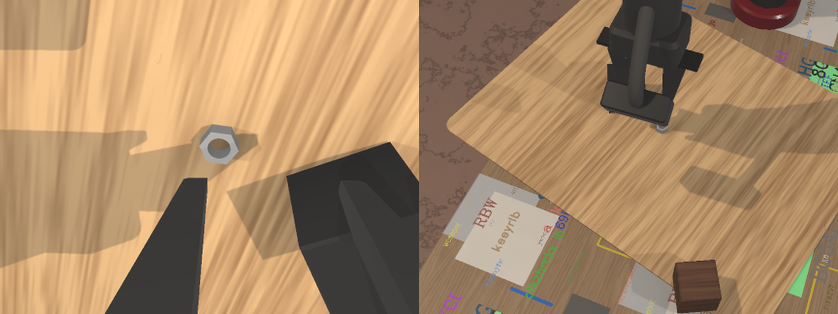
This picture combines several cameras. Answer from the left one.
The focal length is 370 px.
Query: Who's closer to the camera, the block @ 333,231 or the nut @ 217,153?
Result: block
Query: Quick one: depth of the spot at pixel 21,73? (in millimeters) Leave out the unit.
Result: 136
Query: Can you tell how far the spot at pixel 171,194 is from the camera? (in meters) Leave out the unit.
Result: 0.159
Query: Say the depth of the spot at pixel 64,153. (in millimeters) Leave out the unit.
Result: 153
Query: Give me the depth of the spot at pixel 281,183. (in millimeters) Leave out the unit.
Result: 152
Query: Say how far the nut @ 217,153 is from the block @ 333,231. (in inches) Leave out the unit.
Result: 2.0
